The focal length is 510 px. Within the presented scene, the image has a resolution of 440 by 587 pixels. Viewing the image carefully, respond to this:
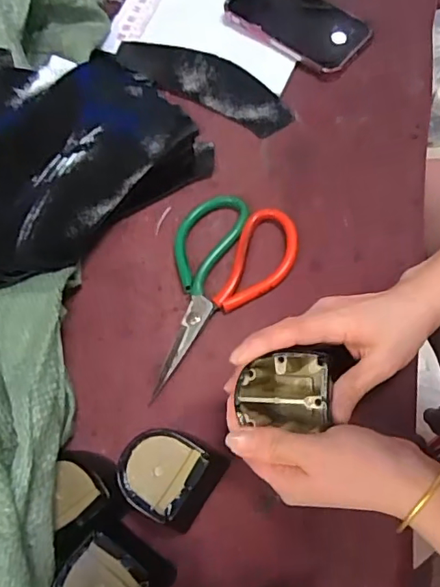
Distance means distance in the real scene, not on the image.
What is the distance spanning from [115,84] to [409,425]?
426 millimetres

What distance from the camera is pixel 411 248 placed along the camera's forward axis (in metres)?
0.431

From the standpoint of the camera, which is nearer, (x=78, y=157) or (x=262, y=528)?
(x=262, y=528)

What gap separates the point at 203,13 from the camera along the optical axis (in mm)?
596

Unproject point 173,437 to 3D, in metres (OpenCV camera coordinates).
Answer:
(-0.032, 0.105, 0.368)

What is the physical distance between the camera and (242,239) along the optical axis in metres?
0.463

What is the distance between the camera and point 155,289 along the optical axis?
1.532ft

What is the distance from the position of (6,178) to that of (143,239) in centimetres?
13.2

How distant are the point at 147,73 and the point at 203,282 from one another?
0.826 feet

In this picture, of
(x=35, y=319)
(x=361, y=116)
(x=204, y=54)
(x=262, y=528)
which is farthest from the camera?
(x=204, y=54)

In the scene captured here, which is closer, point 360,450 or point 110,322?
point 360,450

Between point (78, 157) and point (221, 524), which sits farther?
point (78, 157)

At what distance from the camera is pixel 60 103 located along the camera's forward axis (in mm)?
524

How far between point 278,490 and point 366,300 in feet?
0.470

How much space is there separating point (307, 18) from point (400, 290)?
33.7 centimetres

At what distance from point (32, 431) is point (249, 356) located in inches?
5.86

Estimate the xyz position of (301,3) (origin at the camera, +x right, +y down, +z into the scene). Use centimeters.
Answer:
(8.9, -29.6, 55.9)

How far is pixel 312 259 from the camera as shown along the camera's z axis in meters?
0.453

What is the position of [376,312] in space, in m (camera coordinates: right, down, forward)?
(0.109, 0.014, 0.343)

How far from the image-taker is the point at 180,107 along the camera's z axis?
0.547 m

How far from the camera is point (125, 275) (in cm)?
47.3

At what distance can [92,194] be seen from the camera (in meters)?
0.492

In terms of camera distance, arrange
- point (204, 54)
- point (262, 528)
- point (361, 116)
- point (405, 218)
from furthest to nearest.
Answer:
point (204, 54) → point (361, 116) → point (405, 218) → point (262, 528)
